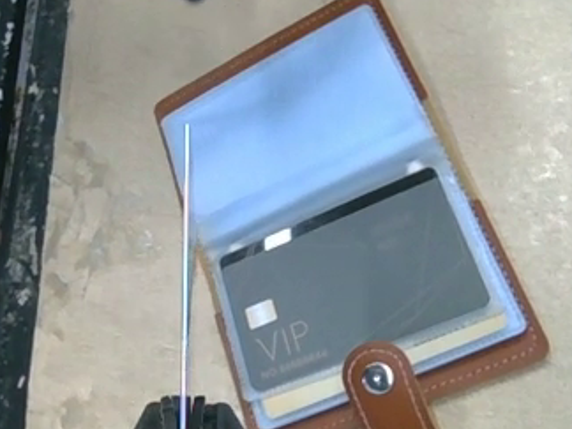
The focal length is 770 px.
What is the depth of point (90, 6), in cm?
38.1
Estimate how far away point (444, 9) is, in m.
0.29
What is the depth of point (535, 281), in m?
0.25
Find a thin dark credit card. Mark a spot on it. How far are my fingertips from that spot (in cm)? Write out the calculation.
Where the fingertips would meet: pixel (193, 388), depth ≈ 14.8 cm
Thin dark credit card: pixel (362, 276), depth ≈ 26.4 cm
Ahead = object depth − fingertip depth = 26.4 − 14.8 = 11.6 cm
Right of the fingertips ≈ 5.7 cm
Down from the fingertips ≈ -1.8 cm
Distance = √(ahead² + right² + down²) = √(11.6² + 5.7² + (-1.8)²) = 13.0 cm
